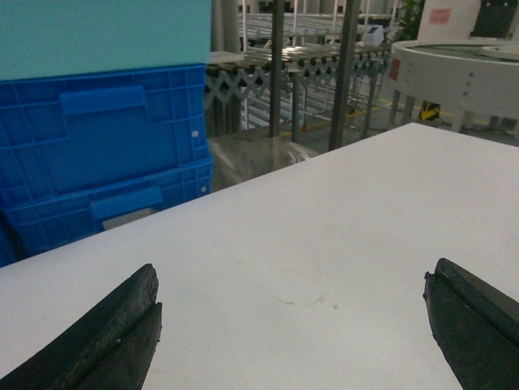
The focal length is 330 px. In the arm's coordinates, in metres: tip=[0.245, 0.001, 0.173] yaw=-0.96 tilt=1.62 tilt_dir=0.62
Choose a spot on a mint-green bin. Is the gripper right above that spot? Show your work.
Mint-green bin: pixel (106, 36)
Spot straight below the gripper: below the image
Gap right in the image ≈ -0.210 m
Gap up in the image ≈ 0.378 m
Image right, in the arm's axes = (cos(yaw), sin(yaw)) = (cos(-0.96), sin(-0.96)) = (0.574, -0.819)
Image up, in the arm's axes = (-sin(yaw), cos(yaw)) = (0.819, 0.574)
Move = gap right × image right + gap up × image up = -0.210 × (0.574, -0.819) + 0.378 × (0.819, 0.574) = (0.189, 0.389) m
Target = tip + move = (0.245, 0.001) + (0.189, 0.389) = (0.434, 0.390) m
Length of the move = √(0.189² + 0.389²) = 0.432 m
Lined up (within 0.02 m)? 0.432 ≥ 0.02, so no
